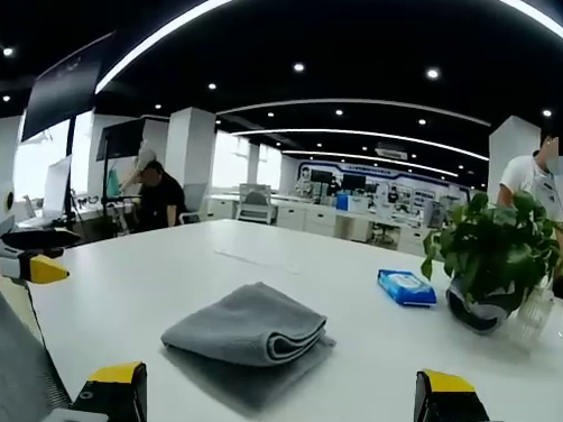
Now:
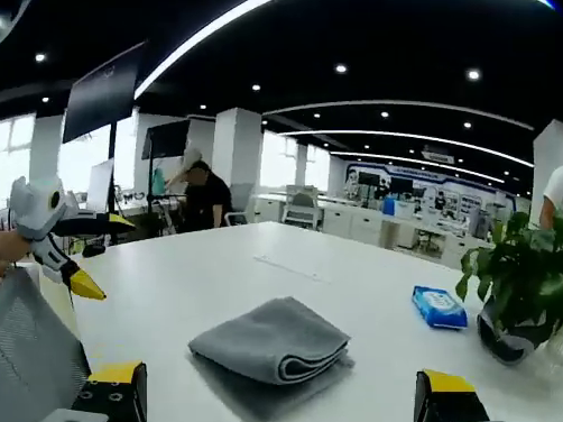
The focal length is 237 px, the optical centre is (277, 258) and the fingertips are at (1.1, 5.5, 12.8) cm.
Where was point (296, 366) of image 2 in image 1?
[283, 344]
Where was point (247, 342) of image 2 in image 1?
[226, 327]
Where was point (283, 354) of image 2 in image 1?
[269, 331]
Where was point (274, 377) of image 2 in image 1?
[263, 357]
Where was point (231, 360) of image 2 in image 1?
[212, 347]
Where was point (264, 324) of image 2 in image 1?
[238, 311]
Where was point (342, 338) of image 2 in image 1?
[321, 317]
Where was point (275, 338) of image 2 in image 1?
[254, 322]
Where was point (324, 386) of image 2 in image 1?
[310, 367]
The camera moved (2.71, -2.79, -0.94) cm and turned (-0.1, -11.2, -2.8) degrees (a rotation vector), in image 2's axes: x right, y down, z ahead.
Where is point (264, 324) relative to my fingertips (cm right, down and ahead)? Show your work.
Same point in image 1: (238, 311)
Lens distortion: small
Without the rotation = (238, 311) rotated by (0.1, 11.2, 2.8) degrees = (282, 309)
Parallax in x = 282 - 264 = 18 px
Pixels from centre = 282 - 277 = 5 px
Depth = (focal length * move right - pixels from centre * move ahead) / parallax = (237 * 2.71 - 5 * (-0.94)) / 18 = (642.27 - (-4.7)) / 18 = 646.97 / 18 = 35.9 cm
Right of the camera ~ -2.1 cm
Down from the camera ~ 10.4 cm
From the fingertips = (right, down, depth) - fingertips = (-2.1, 10.4, 35.9) - (1.1, 5.5, 12.8) = (-3.2, 4.9, 23.1) cm
Is that point where the fingertips would close? no
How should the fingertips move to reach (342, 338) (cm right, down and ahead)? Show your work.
Same point in image 1: (321, 317)
Lens distortion: too large to triangulate
Estimated depth ~ 32.7 cm
Right of the camera ~ 9.6 cm
Down from the camera ~ 11.9 cm
From the fingertips = (right, down, depth) - fingertips = (9.6, 11.9, 32.7) - (1.1, 5.5, 12.8) = (8.5, 6.4, 19.9) cm
Is that point where the fingertips would close? no
